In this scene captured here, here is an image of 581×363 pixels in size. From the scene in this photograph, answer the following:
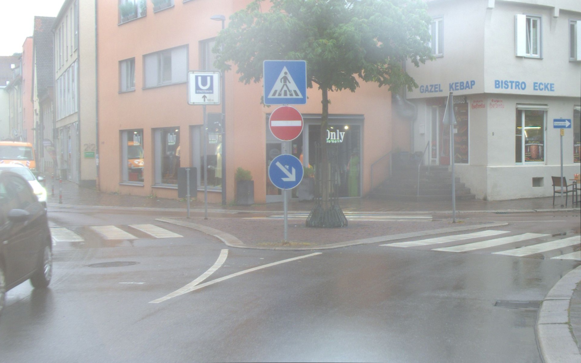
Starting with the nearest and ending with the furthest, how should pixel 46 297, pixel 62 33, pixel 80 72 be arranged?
pixel 46 297 → pixel 80 72 → pixel 62 33

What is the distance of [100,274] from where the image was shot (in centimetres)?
1399

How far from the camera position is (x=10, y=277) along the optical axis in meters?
10.2

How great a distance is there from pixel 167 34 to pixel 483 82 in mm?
12631

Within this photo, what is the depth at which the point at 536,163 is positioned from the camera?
34.4 metres

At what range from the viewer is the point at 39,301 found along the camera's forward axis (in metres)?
11.3

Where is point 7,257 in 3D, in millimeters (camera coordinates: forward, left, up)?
(10314, 2799, -790)

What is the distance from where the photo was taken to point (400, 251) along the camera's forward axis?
17178 mm

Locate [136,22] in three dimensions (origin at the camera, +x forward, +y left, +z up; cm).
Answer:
(4242, 622, 631)

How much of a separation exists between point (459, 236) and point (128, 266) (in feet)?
26.7

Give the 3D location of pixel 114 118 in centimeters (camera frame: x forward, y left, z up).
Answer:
(4534, 762, 258)

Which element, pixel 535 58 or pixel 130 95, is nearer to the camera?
pixel 535 58

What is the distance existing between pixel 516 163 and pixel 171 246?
61.1 ft

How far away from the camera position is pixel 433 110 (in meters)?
36.3

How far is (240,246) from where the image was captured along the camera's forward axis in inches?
685

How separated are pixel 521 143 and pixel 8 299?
85.6 ft

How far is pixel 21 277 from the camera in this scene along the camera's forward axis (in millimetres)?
10605

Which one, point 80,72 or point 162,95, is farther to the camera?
point 80,72

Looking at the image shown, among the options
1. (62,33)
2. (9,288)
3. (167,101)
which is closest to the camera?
(9,288)

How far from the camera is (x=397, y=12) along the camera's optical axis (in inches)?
814

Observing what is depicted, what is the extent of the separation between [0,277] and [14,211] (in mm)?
677

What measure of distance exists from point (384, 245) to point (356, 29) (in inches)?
180
